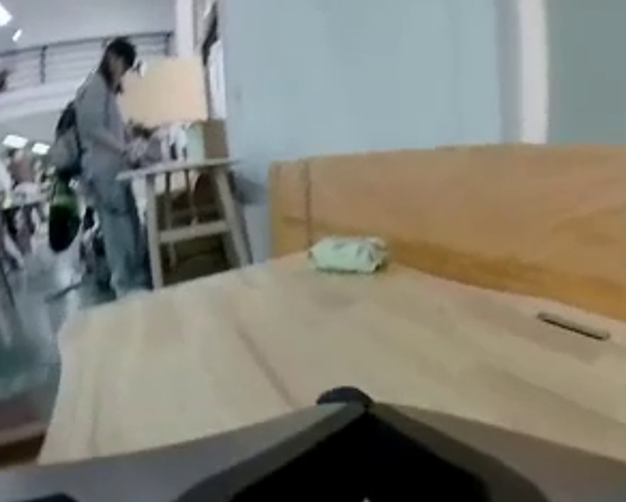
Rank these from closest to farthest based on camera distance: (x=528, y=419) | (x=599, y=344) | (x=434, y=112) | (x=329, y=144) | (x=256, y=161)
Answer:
(x=528, y=419), (x=599, y=344), (x=434, y=112), (x=329, y=144), (x=256, y=161)

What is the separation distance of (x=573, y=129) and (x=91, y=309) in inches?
43.41

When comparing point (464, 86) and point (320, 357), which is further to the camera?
point (464, 86)

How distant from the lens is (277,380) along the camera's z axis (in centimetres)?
39.5

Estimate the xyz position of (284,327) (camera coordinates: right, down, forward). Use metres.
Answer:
(-0.048, 0.123, 0.523)

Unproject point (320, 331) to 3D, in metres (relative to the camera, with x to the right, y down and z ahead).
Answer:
(0.010, 0.124, 0.494)

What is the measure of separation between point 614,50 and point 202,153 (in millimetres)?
1655

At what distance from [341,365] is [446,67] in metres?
0.630

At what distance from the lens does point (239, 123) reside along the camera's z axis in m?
2.085

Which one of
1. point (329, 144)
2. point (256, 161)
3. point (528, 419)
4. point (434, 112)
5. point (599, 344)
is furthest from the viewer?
point (256, 161)

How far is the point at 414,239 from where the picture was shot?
72.7 centimetres

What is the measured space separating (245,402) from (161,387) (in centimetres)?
12.9

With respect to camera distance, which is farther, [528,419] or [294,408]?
[294,408]

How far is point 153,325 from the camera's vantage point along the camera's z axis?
1.902 feet

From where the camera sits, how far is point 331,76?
102.0 cm

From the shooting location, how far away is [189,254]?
2.447 m

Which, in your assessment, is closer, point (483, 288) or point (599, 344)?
point (599, 344)

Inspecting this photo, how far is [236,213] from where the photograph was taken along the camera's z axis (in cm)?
156.1

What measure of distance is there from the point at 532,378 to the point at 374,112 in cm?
78.3

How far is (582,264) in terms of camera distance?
1.293 ft

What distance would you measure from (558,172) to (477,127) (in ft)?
0.691

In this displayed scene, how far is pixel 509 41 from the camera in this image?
478 millimetres

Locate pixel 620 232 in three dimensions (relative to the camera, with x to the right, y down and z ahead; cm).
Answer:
(43.3, -2.3, 33.5)
